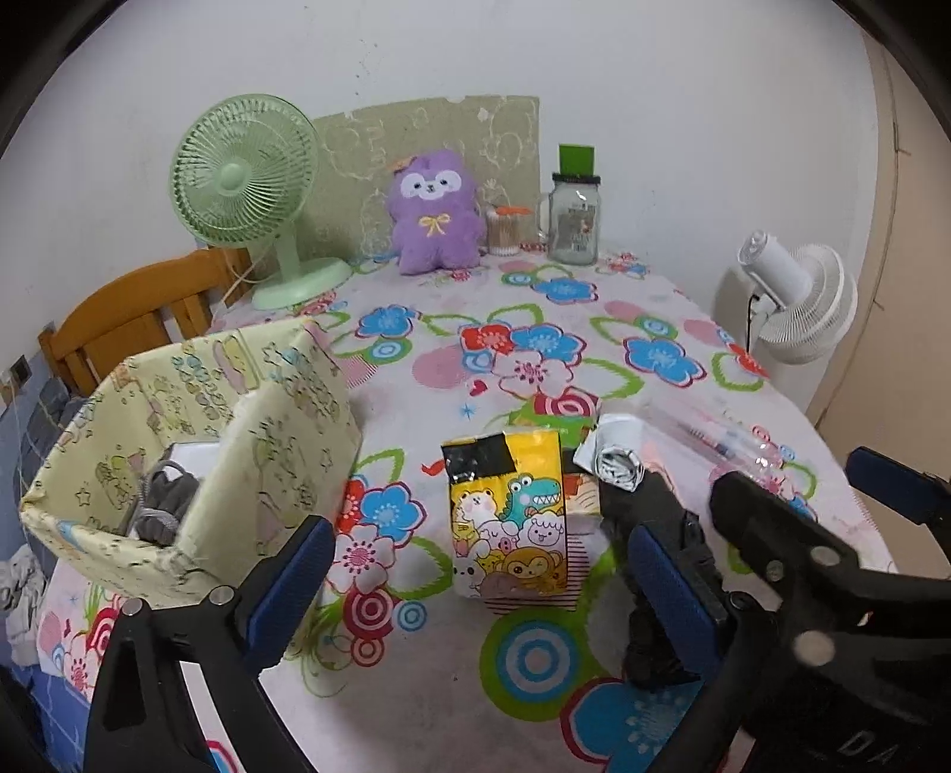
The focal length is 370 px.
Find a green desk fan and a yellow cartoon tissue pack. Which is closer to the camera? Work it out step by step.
Green desk fan: pixel (244, 178), depth ~ 29.9 cm
Yellow cartoon tissue pack: pixel (512, 518), depth ~ 15.0 cm
Depths: 15.0 < 29.9
Closer: yellow cartoon tissue pack
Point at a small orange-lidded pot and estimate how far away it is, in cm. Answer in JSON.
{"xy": [506, 229], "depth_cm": 51.8}
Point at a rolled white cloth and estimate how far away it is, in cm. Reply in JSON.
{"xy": [619, 458], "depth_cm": 17.3}
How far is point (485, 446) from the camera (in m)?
0.155
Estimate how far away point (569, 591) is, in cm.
16.0
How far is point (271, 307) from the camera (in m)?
0.462
